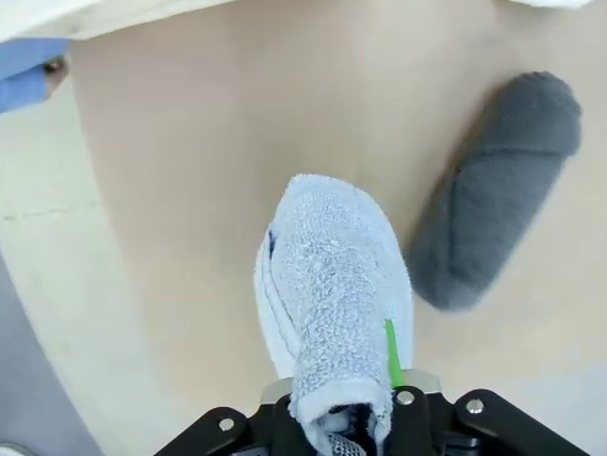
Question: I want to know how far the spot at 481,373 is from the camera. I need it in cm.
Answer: 47.8 centimeters

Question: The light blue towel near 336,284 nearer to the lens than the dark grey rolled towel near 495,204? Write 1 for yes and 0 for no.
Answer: 1

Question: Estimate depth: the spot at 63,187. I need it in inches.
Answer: 52.3 inches

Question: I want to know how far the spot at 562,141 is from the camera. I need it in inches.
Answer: 11.4 inches

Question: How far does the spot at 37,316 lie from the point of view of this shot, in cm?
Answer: 156.9 centimeters

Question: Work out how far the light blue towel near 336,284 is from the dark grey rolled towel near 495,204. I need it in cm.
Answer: 22.5 centimeters

